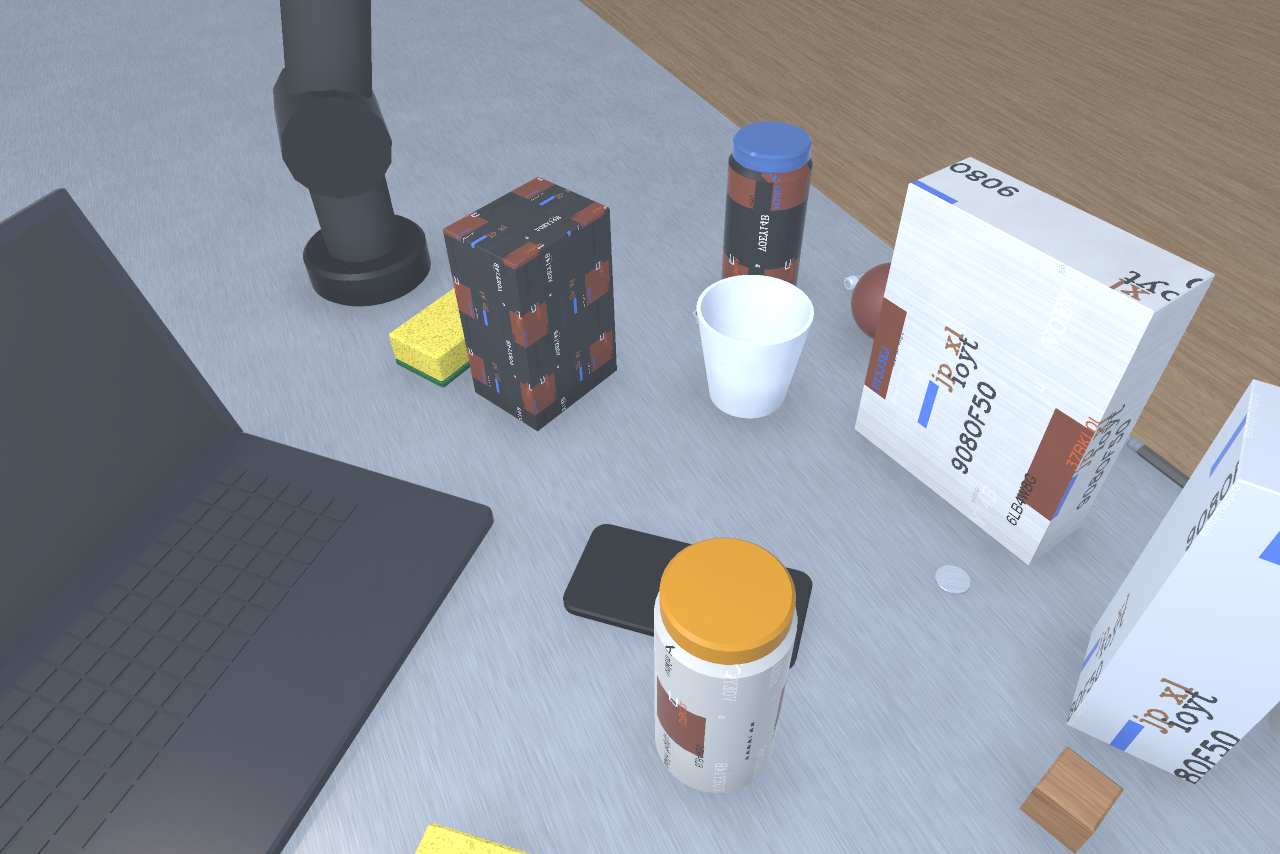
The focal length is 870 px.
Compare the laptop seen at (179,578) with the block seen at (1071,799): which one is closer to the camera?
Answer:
block
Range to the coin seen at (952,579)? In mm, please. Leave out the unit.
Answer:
566
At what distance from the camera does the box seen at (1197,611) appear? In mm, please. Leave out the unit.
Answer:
399
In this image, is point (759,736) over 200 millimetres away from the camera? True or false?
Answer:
true
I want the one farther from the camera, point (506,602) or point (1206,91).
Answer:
point (1206,91)
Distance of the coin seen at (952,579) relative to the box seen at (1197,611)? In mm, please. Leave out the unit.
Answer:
175
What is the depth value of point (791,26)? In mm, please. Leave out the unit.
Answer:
2937
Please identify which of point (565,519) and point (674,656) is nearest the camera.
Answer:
point (674,656)
